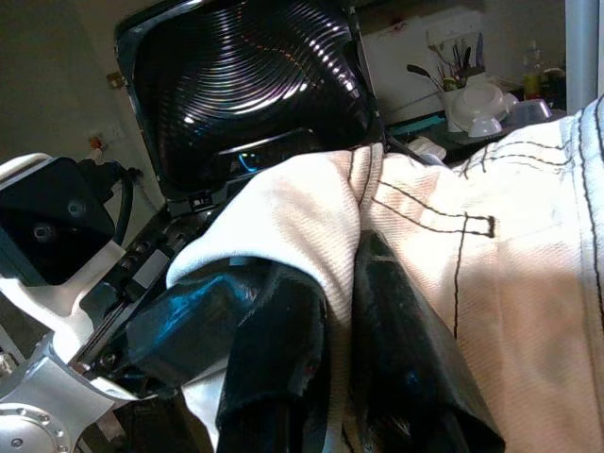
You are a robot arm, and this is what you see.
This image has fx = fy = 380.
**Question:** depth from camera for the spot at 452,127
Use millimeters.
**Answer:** 1066 millimeters

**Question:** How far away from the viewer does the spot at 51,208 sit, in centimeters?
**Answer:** 15.6 centimeters

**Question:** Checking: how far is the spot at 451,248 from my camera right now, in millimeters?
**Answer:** 102 millimeters

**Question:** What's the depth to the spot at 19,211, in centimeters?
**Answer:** 14.6 centimeters

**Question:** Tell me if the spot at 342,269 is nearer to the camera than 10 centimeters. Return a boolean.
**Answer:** true

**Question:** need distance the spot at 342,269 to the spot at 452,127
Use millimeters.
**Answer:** 1109 millimeters

